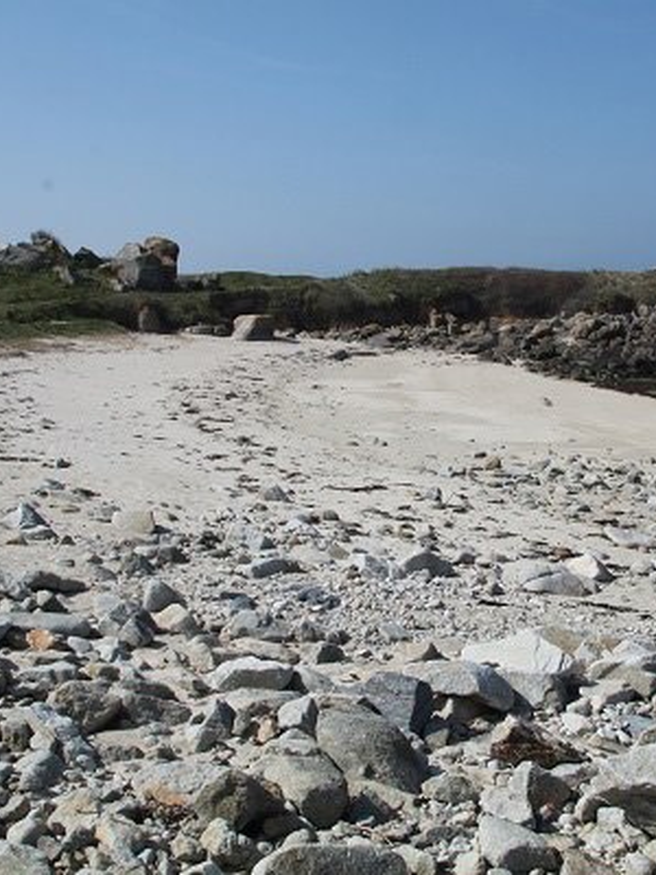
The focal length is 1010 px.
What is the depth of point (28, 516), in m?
7.559
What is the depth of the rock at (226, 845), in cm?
331.6
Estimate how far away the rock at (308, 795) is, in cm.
368.2
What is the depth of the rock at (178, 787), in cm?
368.4
